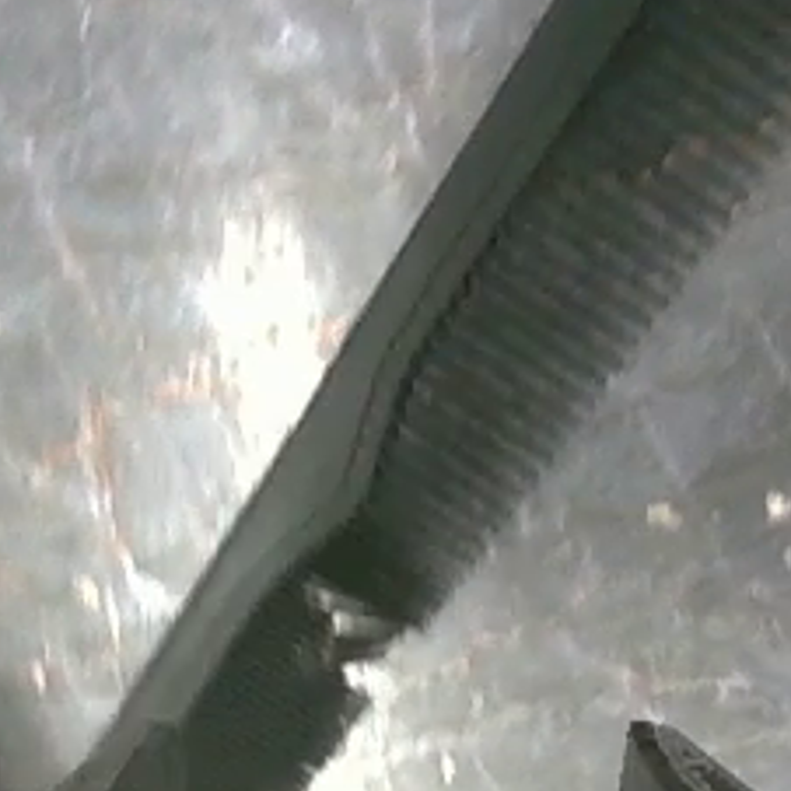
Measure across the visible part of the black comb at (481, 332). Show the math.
Real span ≈ 2.8 cm
Opposite edges: (389, 274), (593, 404)
Span in pixels = √((593 - 389)² + (404 - 274)²) = 242 px
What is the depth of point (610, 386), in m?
0.159
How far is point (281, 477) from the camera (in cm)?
17.1
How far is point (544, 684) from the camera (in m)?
0.175
